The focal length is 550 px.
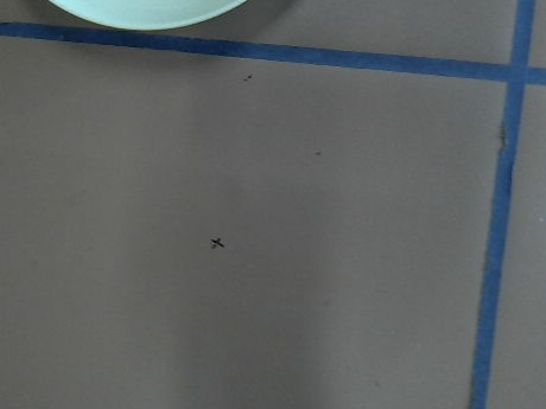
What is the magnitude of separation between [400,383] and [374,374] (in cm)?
1.6

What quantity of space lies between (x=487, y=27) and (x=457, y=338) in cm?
18.7

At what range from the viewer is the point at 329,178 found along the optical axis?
1.131 ft

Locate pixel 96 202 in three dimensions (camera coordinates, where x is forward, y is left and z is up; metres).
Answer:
(0.359, 0.117, 0.002)

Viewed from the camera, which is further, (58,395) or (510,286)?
(58,395)

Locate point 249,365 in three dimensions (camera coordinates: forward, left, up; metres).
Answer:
(0.352, 0.015, -0.102)

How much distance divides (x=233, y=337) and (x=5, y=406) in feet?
0.544

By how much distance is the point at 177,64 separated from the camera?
0.351 metres

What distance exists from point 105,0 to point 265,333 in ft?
0.769

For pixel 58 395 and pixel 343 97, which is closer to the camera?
pixel 343 97

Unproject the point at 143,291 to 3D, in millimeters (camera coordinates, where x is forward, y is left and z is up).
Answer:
(357, 85, -57)

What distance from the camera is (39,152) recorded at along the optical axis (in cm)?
36.1

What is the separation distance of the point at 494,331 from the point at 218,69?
23.2cm

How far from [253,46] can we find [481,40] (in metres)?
0.138

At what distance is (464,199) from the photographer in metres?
0.338

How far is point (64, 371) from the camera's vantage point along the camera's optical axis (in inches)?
14.31

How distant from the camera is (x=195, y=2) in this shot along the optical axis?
0.331 metres

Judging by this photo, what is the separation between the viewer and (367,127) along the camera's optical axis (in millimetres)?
342

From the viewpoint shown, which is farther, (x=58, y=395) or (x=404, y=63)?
(x=58, y=395)

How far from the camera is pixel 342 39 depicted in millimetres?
341

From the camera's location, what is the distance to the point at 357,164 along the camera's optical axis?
0.343 meters
